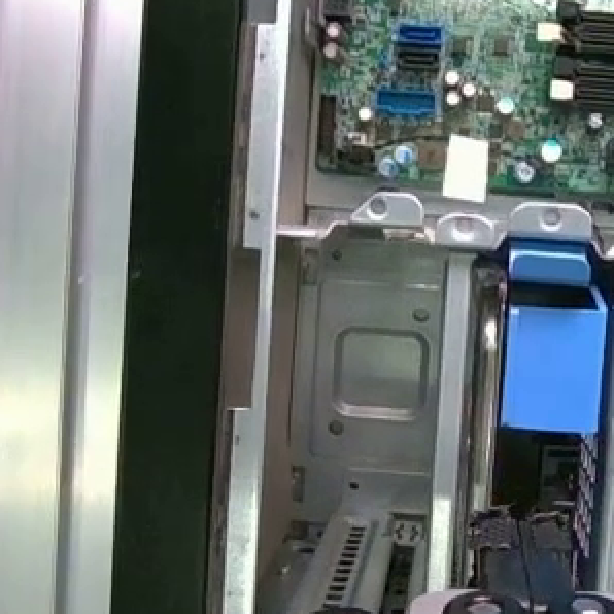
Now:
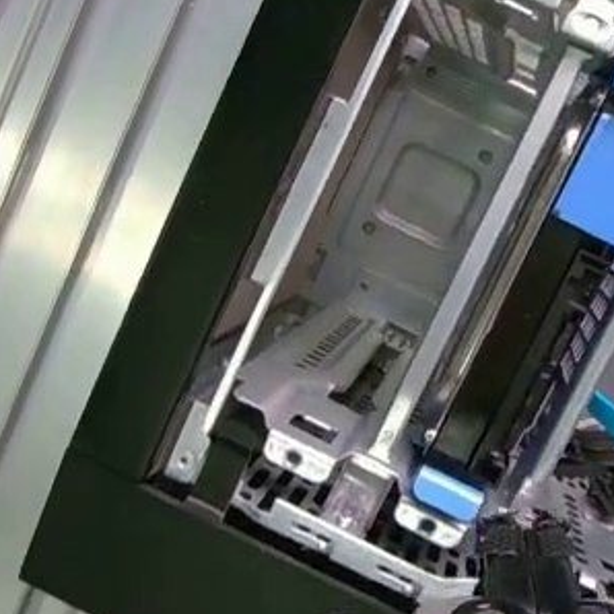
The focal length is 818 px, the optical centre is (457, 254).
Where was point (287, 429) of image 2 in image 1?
out of view
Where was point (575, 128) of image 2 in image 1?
[491, 322]
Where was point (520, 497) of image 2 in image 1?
out of view
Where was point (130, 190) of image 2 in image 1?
[87, 484]
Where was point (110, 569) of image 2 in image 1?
out of view
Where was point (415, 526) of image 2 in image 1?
out of view
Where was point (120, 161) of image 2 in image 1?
[66, 459]
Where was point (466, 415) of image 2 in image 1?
out of view
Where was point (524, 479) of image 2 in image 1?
out of view
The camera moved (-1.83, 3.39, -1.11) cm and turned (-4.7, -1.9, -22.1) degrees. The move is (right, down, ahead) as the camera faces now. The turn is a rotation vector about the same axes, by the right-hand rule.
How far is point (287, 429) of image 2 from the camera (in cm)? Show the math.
Match in image 1: out of view, so can't triangulate
Depth ≈ 20.1 cm
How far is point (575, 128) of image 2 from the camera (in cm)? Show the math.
Match in image 1: (491, 322)
Lens distortion: small
Without the rotation = (491, 322) rotated by (4.7, 1.9, 22.1) degrees = (502, 269)
Disparity in y = 269 - 128 = 141 px
Pixels from centre = 269 - 254 = 15 px
Depth = (focal length * move down - pixels from centre * move ahead) / disparity = (818 * 3.39 - 15 * (-1.11)) / 141 = (2773.02 - (-16.65)) / 141 = 2789.67 / 141 = 19.8 cm
